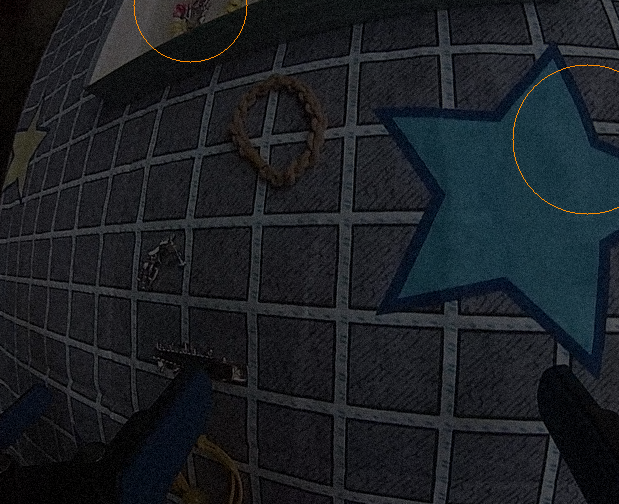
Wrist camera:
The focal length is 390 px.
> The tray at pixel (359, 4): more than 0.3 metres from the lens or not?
No
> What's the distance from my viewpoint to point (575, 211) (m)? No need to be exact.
Roughly 0.12 metres from the viewpoint.
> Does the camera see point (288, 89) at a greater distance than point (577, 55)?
Yes
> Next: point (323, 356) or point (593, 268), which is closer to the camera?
Going with point (593, 268).
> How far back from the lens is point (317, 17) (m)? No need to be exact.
Approximately 0.17 metres.
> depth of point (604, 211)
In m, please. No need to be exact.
It's 0.11 metres away.
